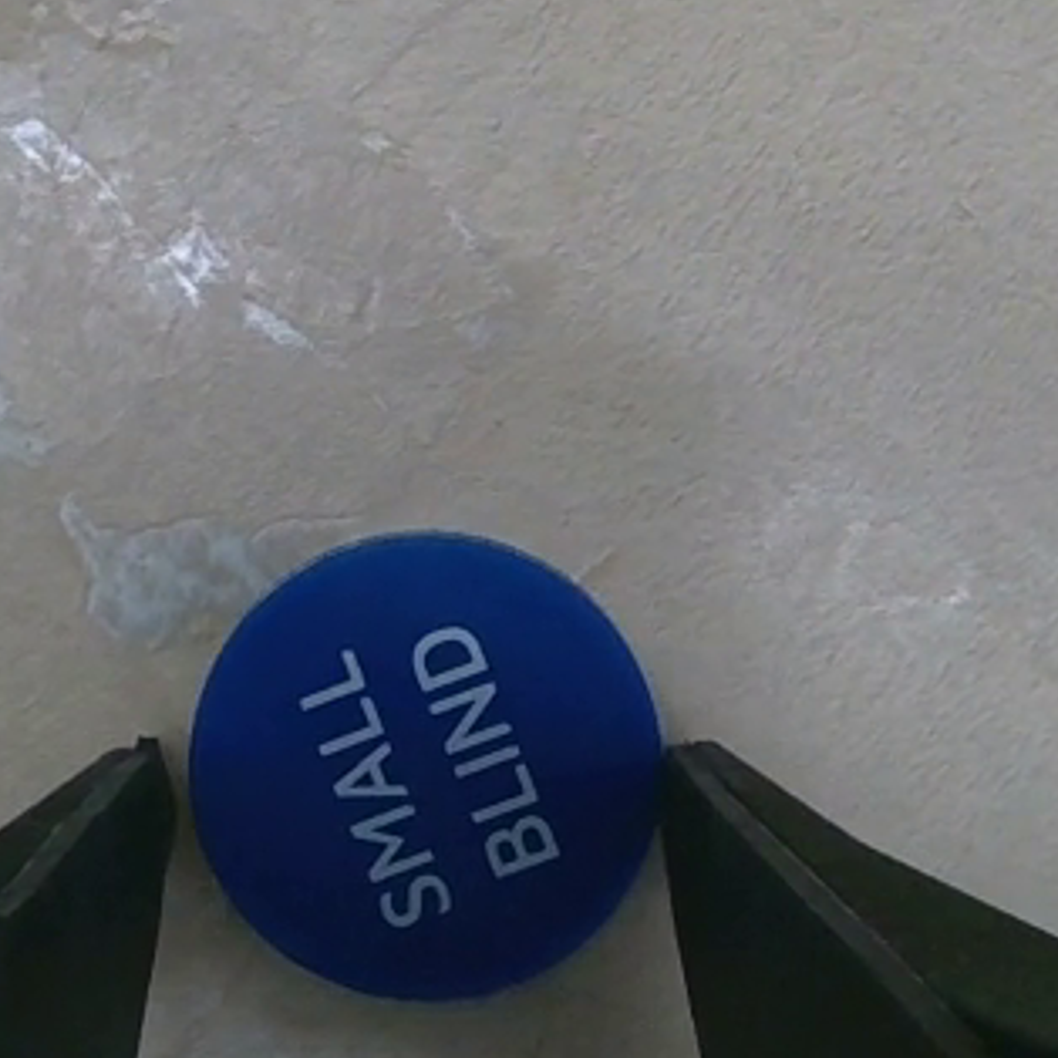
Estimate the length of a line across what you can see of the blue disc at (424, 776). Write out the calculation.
Real size ≈ 4.7 cm
Edge pixels: (424, 534), (424, 999)
Apparent size = 999 − 534 = 465 px
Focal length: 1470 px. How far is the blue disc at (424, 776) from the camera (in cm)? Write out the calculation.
Distance = focal length × real size ÷ apparent size = 1470 × 4.7 ÷ 465 = 14.9 cm
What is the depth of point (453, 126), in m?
0.150
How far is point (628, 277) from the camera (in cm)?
15.1
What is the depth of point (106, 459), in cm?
15.2
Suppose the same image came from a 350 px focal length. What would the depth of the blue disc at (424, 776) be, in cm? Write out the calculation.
Distance = focal length × real size ÷ apparent size = 350 × 4.7 ÷ 465 = 3.5 cm
